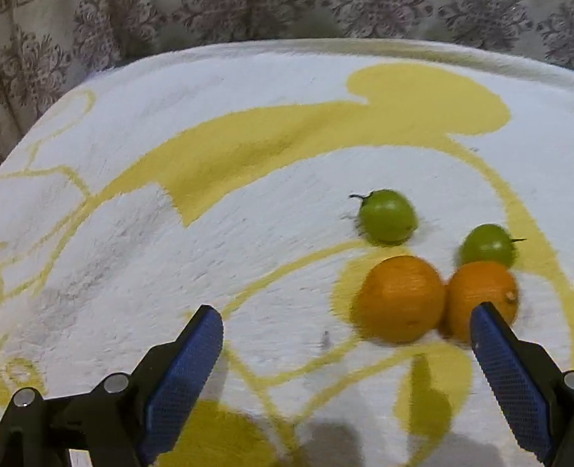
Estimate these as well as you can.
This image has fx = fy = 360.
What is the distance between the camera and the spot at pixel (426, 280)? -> 14.2 centimeters
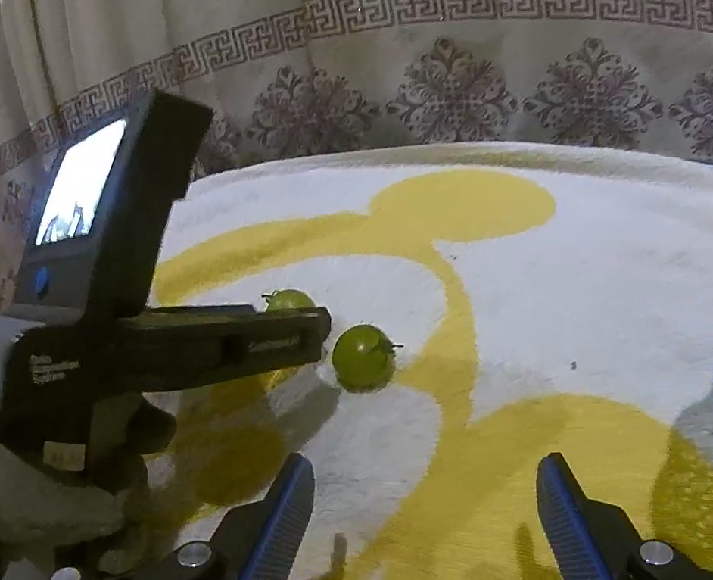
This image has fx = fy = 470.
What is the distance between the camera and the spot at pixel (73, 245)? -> 12.8 centimeters
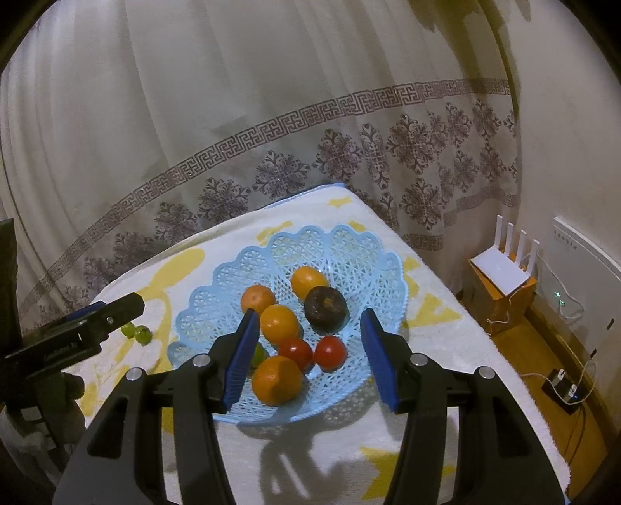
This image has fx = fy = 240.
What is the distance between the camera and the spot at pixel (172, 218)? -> 56.4 centimeters
